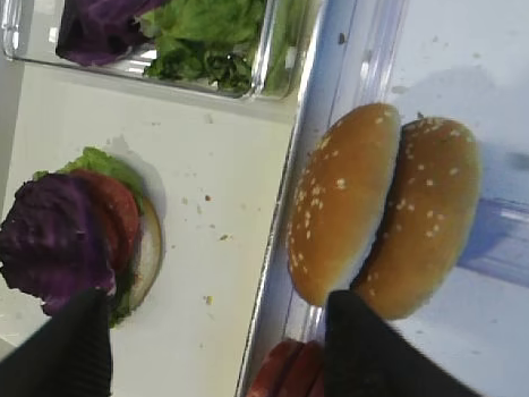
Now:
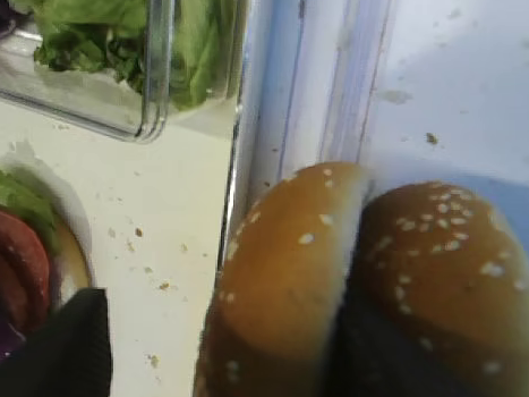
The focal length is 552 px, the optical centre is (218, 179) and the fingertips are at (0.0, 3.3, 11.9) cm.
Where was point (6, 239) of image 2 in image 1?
[108, 199]
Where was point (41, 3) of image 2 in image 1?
[169, 27]
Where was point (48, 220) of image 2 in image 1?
[137, 190]
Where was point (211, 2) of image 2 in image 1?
[286, 29]
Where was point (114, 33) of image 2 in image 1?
[211, 53]
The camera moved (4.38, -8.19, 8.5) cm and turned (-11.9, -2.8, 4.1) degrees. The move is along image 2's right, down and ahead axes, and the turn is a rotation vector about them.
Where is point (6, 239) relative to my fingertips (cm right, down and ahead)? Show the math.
Same point in image 1: (108, 199)
Lens distortion: small
Without the rotation = (108, 199) rotated by (11.9, 2.8, -4.1) degrees = (132, 91)
Disparity in y = 91 - 239 = -148 px
Pixels from centre = 91 - 179 = -88 px
Depth = (focal length · move down - pixels from centre · move ahead) / disparity = (552 · (-8.19) - (-88) · 8.5) / (-148) = (-4520.88 - (-748)) / (-148) = -3772.88 / (-148) = 25.5 cm
Right of the camera = (x - centre x) · depth / focal length = (6 - 218) · 25.5 / 552 = -9.8 cm
Down from the camera = (y - centre y) · depth / focal length = (239 - 179) · 25.5 / 552 = 2.8 cm
Offset = (right, down, depth) - fingertips = (-9.8, 2.8, 25.5) - (0.0, 3.3, 11.9) = (-9.8, -0.5, 13.6) cm
Between the fingers? no
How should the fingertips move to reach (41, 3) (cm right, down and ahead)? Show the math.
Same point in image 1: (169, 27)
Lens distortion: small
Without the rotation = (169, 27) rotated by (11.9, 2.8, -4.1) degrees = (177, -102)
Disparity in x = 177 - 41 = 136 px
Pixels from centre = 177 - 218 = -41 px
Depth = (focal length · move right - pixels from centre · move ahead) / disparity = (552 · 4.38 - (-41) · 8.5) / 136 = (2417.76 - (-348.5)) / 136 = 2766.26 / 136 = 20.3 cm
Right of the camera = (x - centre x) · depth / focal length = (41 - 218) · 20.3 / 552 = -6.5 cm
Down from the camera = (y - centre y) · depth / focal length = (3 - 179) · 20.3 / 552 = -6.5 cm
Offset = (right, down, depth) - fingertips = (-6.5, -6.5, 20.3) - (0.0, 3.3, 11.9) = (-6.5, -9.8, 8.4) cm
Between the fingers? no
